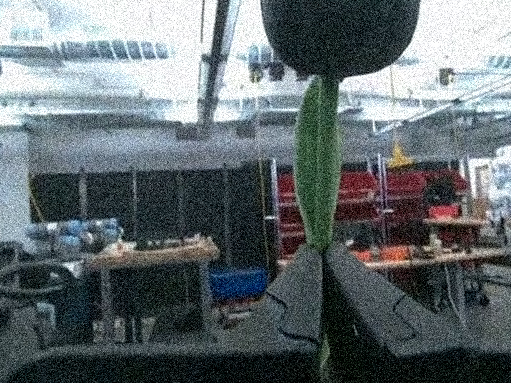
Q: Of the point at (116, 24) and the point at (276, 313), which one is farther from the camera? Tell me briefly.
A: The point at (116, 24) is more distant.
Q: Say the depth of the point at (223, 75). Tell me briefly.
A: About 3.4 metres.
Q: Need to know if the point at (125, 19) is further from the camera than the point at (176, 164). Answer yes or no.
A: No.
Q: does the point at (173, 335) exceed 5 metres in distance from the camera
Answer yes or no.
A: No.
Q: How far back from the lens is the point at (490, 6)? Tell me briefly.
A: I'd estimate 3.6 metres.
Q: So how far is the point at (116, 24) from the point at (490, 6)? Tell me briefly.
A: I get 3.5 metres.
